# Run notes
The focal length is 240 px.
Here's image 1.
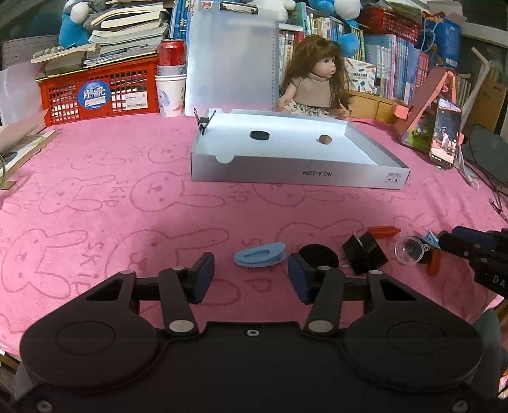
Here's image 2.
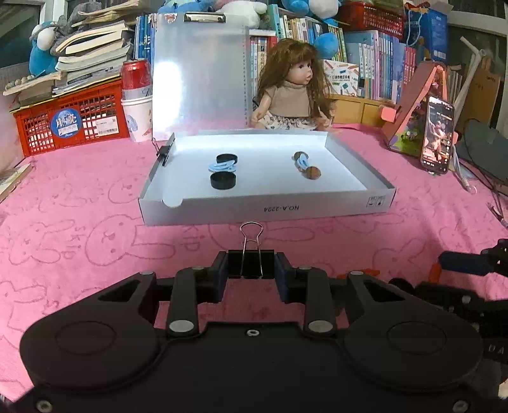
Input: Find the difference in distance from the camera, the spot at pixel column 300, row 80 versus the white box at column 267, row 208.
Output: about 0.222 meters
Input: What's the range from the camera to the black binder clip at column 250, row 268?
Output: about 0.143 meters
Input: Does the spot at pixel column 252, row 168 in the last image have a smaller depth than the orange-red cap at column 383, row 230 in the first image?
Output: no
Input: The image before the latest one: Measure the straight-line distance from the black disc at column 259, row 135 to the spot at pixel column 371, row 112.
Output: about 0.464 meters
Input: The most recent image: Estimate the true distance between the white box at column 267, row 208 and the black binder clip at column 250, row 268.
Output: about 0.109 meters
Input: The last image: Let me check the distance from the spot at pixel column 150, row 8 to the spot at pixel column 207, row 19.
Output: about 0.163 meters
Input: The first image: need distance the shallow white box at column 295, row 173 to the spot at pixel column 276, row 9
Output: about 0.550 meters
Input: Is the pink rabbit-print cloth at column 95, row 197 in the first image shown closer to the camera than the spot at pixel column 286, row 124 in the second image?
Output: yes
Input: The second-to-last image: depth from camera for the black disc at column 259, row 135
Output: about 0.395 meters
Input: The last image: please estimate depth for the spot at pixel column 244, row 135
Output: about 0.429 meters
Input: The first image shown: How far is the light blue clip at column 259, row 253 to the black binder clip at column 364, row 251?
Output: about 0.085 meters
